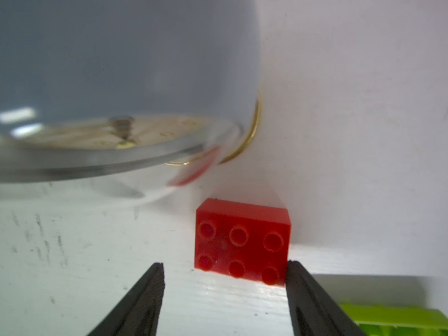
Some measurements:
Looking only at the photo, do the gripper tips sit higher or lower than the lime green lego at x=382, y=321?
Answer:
In the photo, the gripper tips appear higher than the lime green lego at x=382, y=321.
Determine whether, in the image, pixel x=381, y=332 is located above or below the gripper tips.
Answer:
Pixel x=381, y=332 appears below the gripper tips in the image.
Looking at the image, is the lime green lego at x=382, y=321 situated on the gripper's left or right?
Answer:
Confirmed: right.
